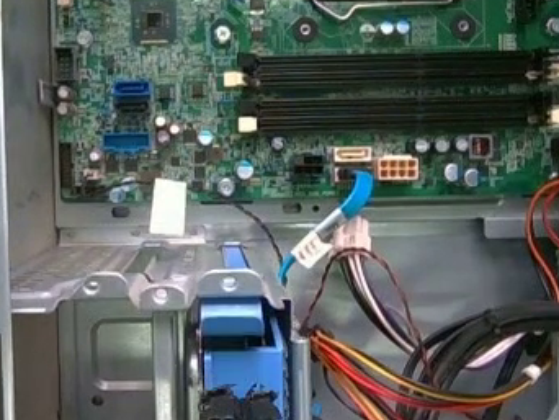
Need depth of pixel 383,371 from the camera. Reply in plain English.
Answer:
Estimated at 10 in.
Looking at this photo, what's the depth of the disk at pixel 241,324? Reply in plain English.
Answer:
About 7 in.
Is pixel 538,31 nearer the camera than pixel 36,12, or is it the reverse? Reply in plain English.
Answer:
Closer: pixel 36,12
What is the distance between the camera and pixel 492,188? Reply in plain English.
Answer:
13 in from the camera.
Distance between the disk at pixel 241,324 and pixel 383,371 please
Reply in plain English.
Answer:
I get 5 in.
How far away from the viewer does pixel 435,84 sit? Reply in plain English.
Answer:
Roughly 12 in.
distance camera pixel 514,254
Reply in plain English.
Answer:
Looks like 13 in.
